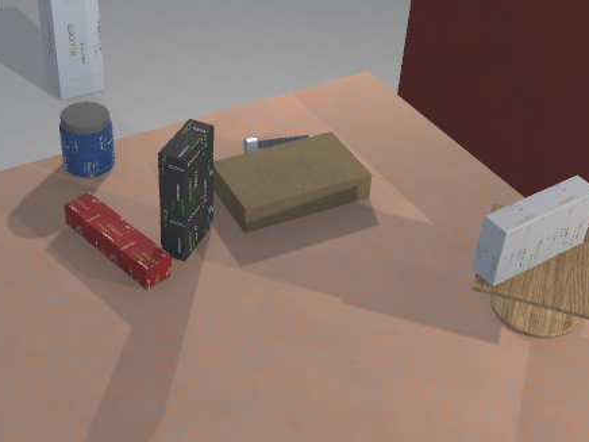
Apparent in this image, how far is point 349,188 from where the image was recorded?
1.429 m

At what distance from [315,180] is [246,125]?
0.242m

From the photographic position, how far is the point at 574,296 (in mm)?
1187

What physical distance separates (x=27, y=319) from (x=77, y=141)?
0.313 m

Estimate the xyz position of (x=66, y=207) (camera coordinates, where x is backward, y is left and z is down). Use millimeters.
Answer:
(-1347, 329, -19)

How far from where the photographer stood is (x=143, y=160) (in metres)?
1.506

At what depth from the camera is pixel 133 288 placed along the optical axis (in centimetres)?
127.7

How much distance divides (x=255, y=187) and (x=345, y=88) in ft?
1.318

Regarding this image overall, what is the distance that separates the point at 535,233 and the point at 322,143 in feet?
1.396

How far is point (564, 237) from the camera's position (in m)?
1.229

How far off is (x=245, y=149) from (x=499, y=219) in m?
0.513

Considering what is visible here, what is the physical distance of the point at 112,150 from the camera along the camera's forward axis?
57.58 inches

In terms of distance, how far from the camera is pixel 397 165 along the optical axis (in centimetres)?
153.5

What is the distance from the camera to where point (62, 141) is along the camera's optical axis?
142.8cm

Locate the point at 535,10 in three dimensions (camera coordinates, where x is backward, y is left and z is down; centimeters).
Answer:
(-146.9, -37.7, -33.0)

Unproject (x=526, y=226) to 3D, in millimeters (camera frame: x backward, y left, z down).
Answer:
(-1154, -282, 6)

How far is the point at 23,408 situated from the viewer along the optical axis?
1110mm

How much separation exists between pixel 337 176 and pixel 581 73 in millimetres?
401
